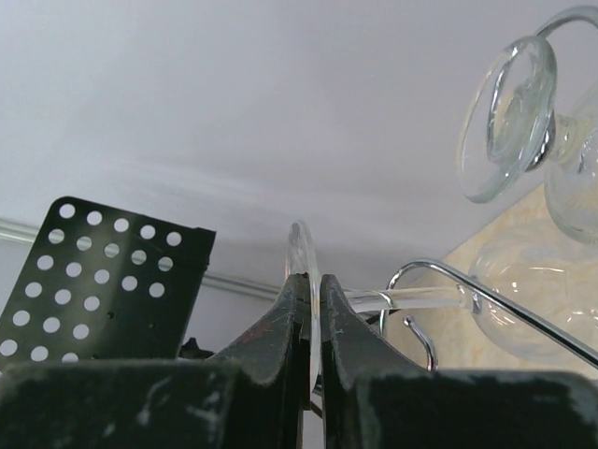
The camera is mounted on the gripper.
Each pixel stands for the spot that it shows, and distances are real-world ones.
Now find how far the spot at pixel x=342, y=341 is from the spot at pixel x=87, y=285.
approx 65.1 centimetres
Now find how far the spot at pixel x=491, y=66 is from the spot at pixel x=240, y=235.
approx 55.7 centimetres
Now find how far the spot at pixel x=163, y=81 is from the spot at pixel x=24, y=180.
approx 42.2 centimetres
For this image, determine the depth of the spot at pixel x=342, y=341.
Roughly 8.5 centimetres from the viewpoint.
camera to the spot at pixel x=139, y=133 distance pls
64.0 centimetres or so.
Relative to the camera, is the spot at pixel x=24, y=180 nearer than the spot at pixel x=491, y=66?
no
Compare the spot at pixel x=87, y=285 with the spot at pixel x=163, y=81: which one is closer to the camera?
I'd say the spot at pixel x=163, y=81.
